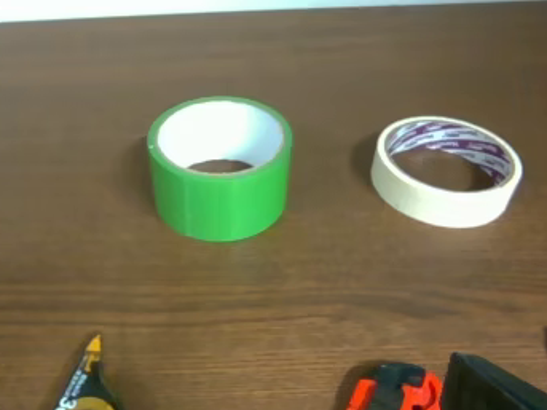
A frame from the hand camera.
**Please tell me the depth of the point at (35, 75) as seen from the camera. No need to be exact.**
roughly 46 cm

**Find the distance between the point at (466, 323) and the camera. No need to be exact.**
roughly 29 cm

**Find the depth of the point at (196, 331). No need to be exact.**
roughly 27 cm

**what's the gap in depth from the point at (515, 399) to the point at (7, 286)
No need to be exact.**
roughly 20 cm

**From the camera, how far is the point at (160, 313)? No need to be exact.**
roughly 28 cm

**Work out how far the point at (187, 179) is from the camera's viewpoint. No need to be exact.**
roughly 29 cm

